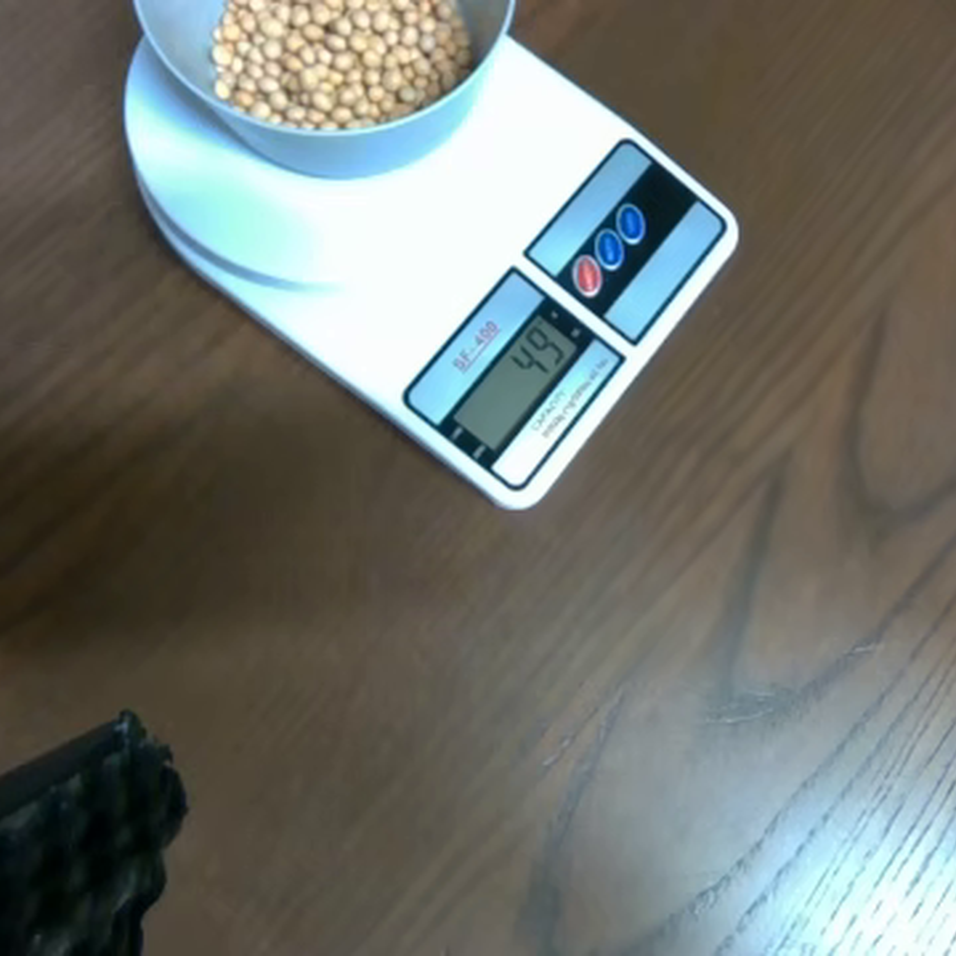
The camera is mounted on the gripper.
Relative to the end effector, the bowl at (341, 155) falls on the left.
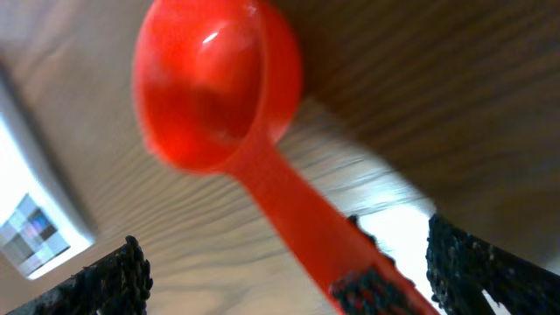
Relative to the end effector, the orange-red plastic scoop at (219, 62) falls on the left.
